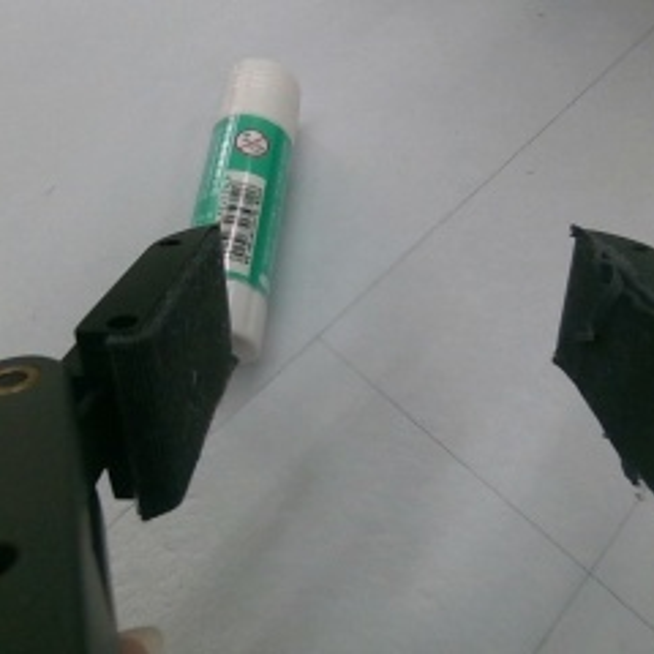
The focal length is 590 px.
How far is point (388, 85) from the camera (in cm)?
21.7
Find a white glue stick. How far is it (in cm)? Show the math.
Position in the image: (254, 132)
Opposite edges: (196, 201), (279, 215)
Size in pixels = √((279 − 196)² + (215 − 201)²) = 84 px
Real size ≈ 2.3 cm
Distance = focal length × real size ÷ size in pixels = 590 × 2.3 ÷ 84 = 16.2 cm
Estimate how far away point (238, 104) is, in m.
0.177
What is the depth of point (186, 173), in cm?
19.6
